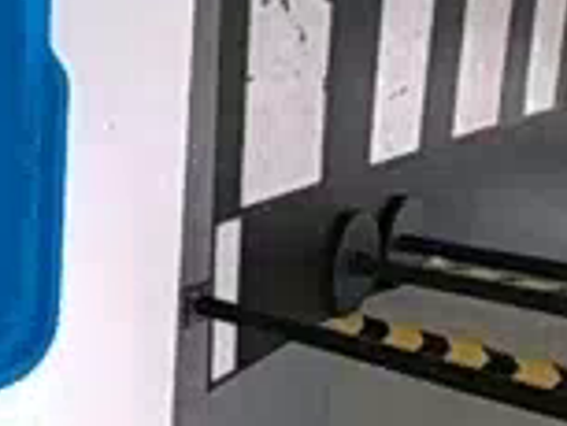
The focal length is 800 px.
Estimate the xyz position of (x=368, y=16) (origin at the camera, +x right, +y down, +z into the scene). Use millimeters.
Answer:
(236, -571, 2418)

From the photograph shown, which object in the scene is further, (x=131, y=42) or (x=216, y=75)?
(x=216, y=75)

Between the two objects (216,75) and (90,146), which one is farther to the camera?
(216,75)

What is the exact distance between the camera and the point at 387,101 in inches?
104.24

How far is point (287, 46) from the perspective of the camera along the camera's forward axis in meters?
2.047

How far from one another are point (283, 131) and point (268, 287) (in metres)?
0.422

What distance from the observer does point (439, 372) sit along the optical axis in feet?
5.255

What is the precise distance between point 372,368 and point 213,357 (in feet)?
2.396

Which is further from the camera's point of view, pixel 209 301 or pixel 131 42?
pixel 209 301

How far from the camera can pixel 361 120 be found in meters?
2.507

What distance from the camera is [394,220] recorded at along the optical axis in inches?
111.25

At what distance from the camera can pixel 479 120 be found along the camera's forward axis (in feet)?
11.429

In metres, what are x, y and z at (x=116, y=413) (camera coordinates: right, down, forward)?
(-0.101, 0.121, 0.472)

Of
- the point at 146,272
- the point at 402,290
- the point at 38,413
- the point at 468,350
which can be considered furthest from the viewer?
the point at 402,290

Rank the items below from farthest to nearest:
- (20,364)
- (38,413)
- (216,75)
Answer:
(216,75) → (38,413) → (20,364)

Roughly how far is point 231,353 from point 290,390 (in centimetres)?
40.6

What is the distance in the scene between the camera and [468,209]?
11.735 feet

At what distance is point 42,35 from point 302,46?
187.7cm

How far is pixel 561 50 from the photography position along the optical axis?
14.436 ft

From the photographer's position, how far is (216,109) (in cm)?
182.8

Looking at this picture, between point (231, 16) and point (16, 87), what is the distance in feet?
5.221

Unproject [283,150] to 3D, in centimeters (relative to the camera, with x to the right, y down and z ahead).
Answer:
(-0.8, -16.3, 212.6)

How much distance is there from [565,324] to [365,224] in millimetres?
672
